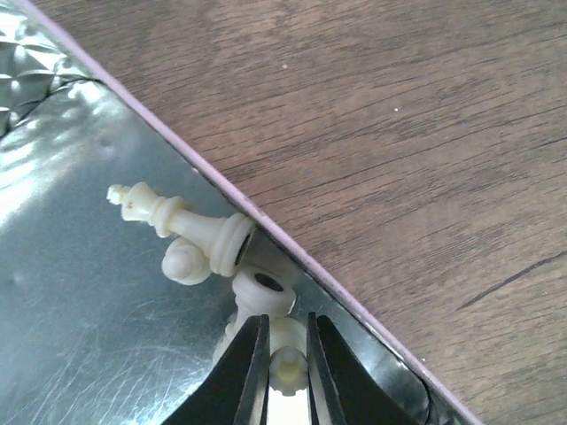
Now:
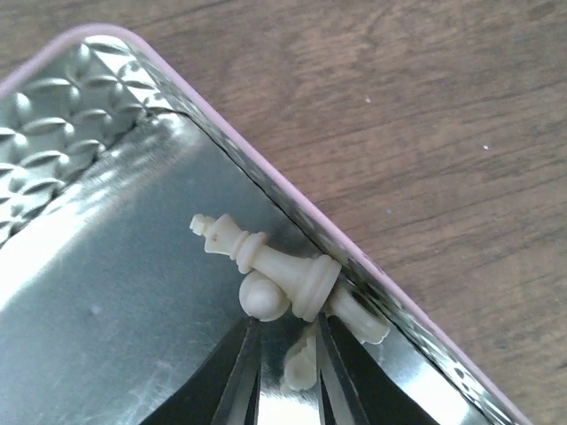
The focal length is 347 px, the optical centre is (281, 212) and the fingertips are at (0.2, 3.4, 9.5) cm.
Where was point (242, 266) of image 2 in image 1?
[159, 230]
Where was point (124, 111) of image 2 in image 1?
[32, 77]
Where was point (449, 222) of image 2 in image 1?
[363, 181]
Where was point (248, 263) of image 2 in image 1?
[164, 227]
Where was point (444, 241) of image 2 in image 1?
[358, 198]
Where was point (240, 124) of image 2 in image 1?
[160, 92]
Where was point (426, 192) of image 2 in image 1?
[341, 153]
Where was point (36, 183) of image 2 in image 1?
out of view
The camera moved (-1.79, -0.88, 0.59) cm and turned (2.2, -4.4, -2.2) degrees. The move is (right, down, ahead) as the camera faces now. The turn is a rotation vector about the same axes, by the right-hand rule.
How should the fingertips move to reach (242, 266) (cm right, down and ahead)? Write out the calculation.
In image 1: (159, 230)
Lens distortion: small
With the camera's turn undone = (159, 230) rotated by (-2.2, 4.4, 2.2) degrees = (187, 239)
Shift in x = 187 - 242 = -55 px
Pixels from centre = 187 - 281 = -94 px
Depth = (focal length * move right - pixels from centre * move ahead) / shift = (347 * (-1.79) - (-94) * 0.59) / (-55) = (-621.13 - (-55.46)) / (-55) = -565.67 / (-55) = 10.3 cm
Right of the camera = (x - centre x) * depth / focal length = (242 - 281) * 10.3 / 347 = -1.2 cm
Down from the camera = (y - centre y) * depth / focal length = (266 - 212) * 10.3 / 347 = 1.6 cm
Offset = (right, down, depth) - fingertips = (-1.2, 1.6, 10.3) - (0.2, 3.4, 9.5) = (-1.4, -1.8, 0.8) cm
Between the fingers? maybe
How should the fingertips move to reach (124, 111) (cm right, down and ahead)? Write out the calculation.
In image 1: (32, 77)
Lens distortion: small
With the camera's turn undone = (32, 77) rotated by (-2.2, 4.4, 2.2) degrees = (78, 90)
Shift in x = 78 - 124 = -46 px
Pixels from centre = 78 - 281 = -203 px
Depth = (focal length * move right - pixels from centre * move ahead) / shift = (347 * (-1.79) - (-203) * 0.59) / (-46) = (-621.13 - (-119.77)) / (-46) = -501.36 / (-46) = 10.9 cm
Right of the camera = (x - centre x) * depth / focal length = (124 - 281) * 10.9 / 347 = -4.9 cm
Down from the camera = (y - centre y) * depth / focal length = (111 - 212) * 10.9 / 347 = -3.2 cm
Offset = (right, down, depth) - fingertips = (-4.9, -3.2, 10.9) - (0.2, 3.4, 9.5) = (-5.1, -6.6, 1.4) cm
Between the fingers? no
